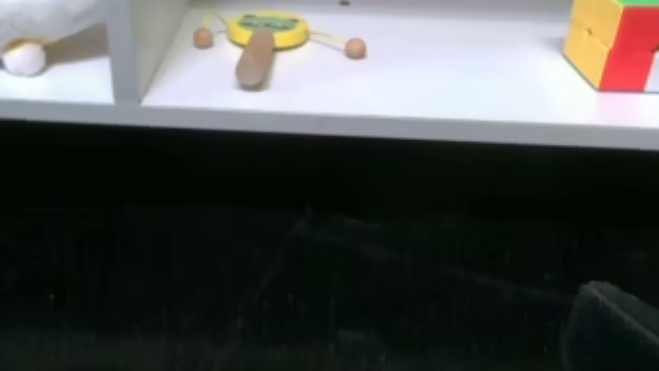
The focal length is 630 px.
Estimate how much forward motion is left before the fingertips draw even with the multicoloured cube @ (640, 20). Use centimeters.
Looks like 22.8 cm.
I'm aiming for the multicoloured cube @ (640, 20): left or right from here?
Hmm, right.
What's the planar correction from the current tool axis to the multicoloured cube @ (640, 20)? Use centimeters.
Move 18.5 cm to the right and 4.3 cm down.
